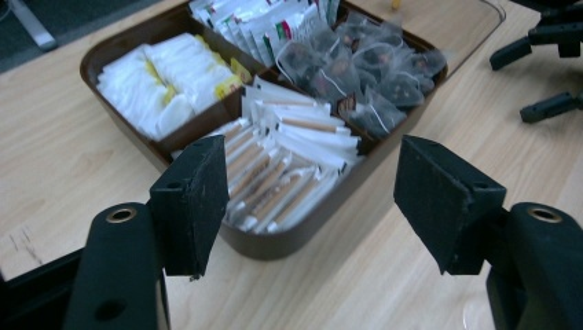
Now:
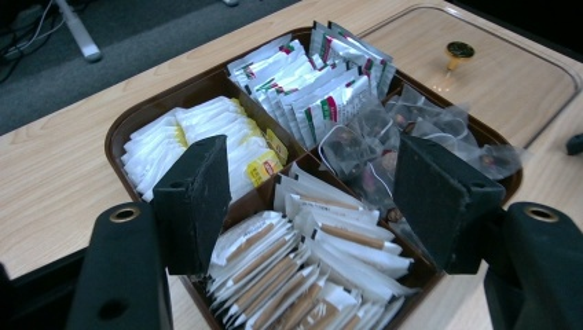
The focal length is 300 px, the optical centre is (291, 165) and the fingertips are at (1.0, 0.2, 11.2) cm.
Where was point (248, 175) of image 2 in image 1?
[216, 96]
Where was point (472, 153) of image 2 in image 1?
[406, 58]
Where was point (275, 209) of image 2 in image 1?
[243, 116]
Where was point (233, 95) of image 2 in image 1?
[197, 32]
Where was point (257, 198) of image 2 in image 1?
[226, 114]
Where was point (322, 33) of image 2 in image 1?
out of view
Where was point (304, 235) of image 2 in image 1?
[269, 128]
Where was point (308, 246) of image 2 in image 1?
[272, 136]
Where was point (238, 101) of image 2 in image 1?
[202, 37]
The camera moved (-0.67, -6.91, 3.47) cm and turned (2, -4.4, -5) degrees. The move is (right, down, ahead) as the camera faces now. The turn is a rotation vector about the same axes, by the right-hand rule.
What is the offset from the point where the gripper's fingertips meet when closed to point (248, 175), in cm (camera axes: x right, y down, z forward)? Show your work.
In image 1: (216, 96)
Lens distortion: small
Without the rotation = (216, 96) rotated by (-2, 4.4, 5) degrees = (246, 103)
Parallax in y = 103 - 175 = -72 px
Pixels from centre = 103 - 165 = -62 px
Depth = (focal length * move down - pixels from centre * move ahead) / parallax = (300 * (-6.91) - (-62) * 3.47) / (-72) = (-2073 - (-215.14)) / (-72) = -1857.86 / (-72) = 25.8 cm
Right of the camera = (x - centre x) * depth / focal length = (248 - 291) * 25.8 / 300 = -3.7 cm
Down from the camera = (y - centre y) * depth / focal length = (175 - 165) * 25.8 / 300 = 0.9 cm
Offset = (right, down, depth) - fingertips = (-3.7, 0.9, 25.8) - (1.0, 0.2, 11.2) = (-4.7, 0.7, 14.6) cm
Between the fingers? no
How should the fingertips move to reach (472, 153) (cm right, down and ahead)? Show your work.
In image 1: (406, 58)
Lens distortion: small
Without the rotation = (406, 58) rotated by (-2, 4.4, 5) degrees = (441, 78)
Parallax in y = 78 - 153 = -75 px
Pixels from centre = 78 - 165 = -87 px
Depth = (focal length * move down - pixels from centre * move ahead) / parallax = (300 * (-6.91) - (-87) * 3.47) / (-75) = (-2073 - (-301.89)) / (-75) = -1771.11 / (-75) = 23.6 cm
Right of the camera ~ 14.4 cm
Down from the camera ~ -1.0 cm
Offset = (right, down, depth) - fingertips = (14.4, -1.0, 23.6) - (1.0, 0.2, 11.2) = (13.4, -1.2, 12.4) cm
Between the fingers? no
